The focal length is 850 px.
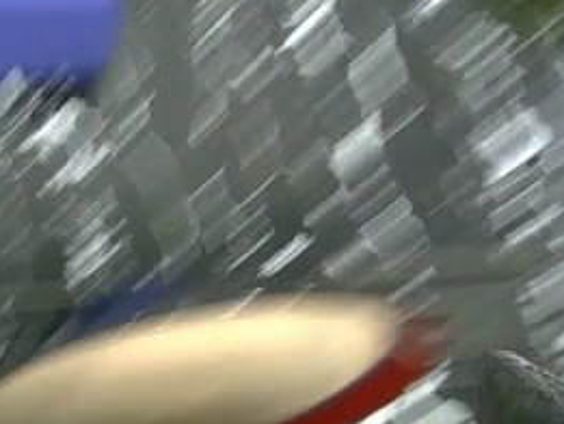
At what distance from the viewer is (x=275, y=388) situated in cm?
35.6

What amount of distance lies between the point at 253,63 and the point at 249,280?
0.16 m

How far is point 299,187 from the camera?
0.54 meters

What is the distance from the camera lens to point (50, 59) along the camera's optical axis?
0.47m

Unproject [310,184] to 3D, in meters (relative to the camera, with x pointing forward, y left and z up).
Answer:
(0.547, -0.017, 0.017)

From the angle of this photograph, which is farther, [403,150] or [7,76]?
[403,150]

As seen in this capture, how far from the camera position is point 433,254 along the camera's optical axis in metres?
0.56

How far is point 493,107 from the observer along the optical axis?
0.64 meters

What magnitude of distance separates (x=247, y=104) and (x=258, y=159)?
1.59 inches

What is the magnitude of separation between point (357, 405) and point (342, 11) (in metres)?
0.34

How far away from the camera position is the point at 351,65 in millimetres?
606

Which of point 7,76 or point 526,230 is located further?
point 526,230

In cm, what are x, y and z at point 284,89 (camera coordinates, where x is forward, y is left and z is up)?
(57.4, -0.1, 8.1)

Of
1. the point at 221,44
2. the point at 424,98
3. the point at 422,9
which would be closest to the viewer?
the point at 221,44

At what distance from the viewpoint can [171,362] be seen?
0.30m

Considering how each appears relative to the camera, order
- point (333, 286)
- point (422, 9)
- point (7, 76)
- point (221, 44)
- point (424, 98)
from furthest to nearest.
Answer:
1. point (422, 9)
2. point (424, 98)
3. point (221, 44)
4. point (333, 286)
5. point (7, 76)

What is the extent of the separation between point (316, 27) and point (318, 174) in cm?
12.1

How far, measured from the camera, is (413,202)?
22.56 inches

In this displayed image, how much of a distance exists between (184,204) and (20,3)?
0.15m

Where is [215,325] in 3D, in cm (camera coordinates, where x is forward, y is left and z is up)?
(27.5, 2.2, -3.7)

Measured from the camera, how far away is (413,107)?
613mm

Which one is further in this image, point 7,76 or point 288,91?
point 288,91

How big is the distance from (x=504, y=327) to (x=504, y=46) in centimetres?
24.1
